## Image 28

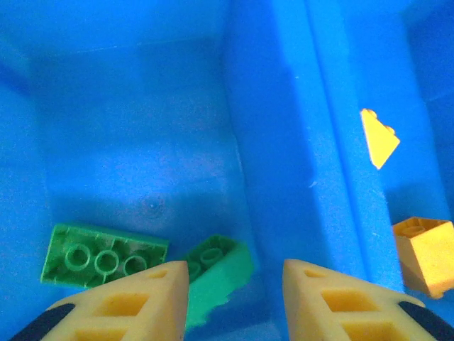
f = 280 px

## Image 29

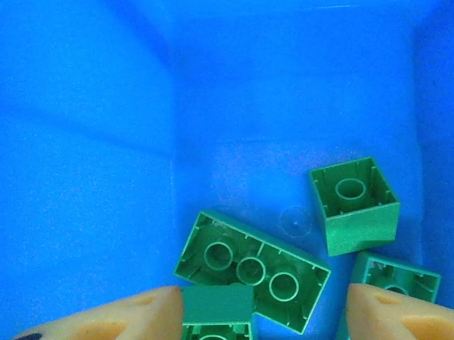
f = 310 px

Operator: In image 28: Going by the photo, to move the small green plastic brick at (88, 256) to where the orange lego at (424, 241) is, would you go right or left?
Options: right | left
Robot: right
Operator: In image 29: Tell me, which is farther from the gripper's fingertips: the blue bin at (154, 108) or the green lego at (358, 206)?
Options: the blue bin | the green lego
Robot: the blue bin
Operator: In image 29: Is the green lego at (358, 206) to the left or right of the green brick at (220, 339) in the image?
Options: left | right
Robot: right
